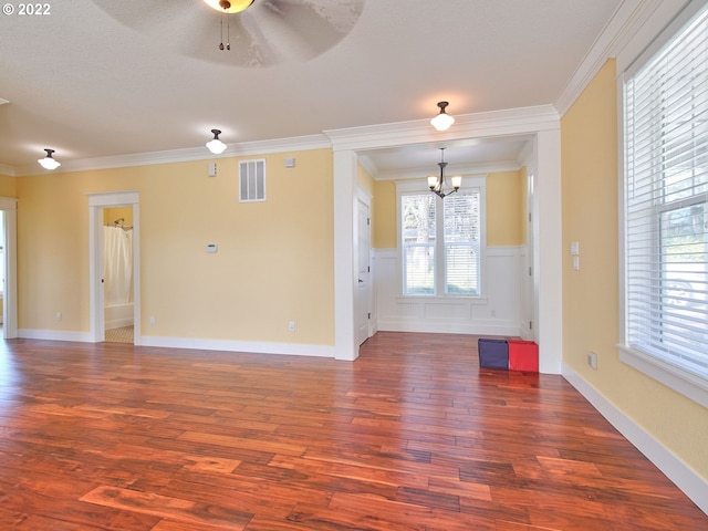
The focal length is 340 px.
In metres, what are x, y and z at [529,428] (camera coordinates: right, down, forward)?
(1.23, 1.14, 2.41)

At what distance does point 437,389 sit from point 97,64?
12.8 ft

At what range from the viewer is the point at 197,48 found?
248 cm

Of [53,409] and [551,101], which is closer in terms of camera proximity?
[53,409]

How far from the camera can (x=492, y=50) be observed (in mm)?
2537

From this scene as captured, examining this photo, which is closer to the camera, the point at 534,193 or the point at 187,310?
the point at 534,193

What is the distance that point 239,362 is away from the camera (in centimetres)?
416

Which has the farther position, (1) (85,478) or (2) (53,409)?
(2) (53,409)

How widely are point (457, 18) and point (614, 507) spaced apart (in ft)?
9.32

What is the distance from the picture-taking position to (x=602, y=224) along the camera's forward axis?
8.63 ft

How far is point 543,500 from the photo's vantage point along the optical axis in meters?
1.67

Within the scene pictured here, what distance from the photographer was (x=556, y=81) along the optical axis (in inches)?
118

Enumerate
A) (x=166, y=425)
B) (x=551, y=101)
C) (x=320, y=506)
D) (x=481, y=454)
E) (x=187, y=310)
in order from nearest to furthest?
1. (x=320, y=506)
2. (x=481, y=454)
3. (x=166, y=425)
4. (x=551, y=101)
5. (x=187, y=310)

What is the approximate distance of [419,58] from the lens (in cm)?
262

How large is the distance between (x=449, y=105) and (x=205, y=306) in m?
3.98

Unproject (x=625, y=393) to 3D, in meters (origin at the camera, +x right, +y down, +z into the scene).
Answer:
(1.83, 0.86, 2.31)

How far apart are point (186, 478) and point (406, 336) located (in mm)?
4083

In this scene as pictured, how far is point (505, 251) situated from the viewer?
18.3 feet

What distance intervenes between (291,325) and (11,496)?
2934mm

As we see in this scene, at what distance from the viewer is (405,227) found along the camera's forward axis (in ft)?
19.9

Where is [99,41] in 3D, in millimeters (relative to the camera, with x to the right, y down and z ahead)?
(-1772, -1557, 2393)

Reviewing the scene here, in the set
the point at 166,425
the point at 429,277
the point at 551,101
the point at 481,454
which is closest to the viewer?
the point at 481,454

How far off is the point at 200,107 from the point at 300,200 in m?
1.51
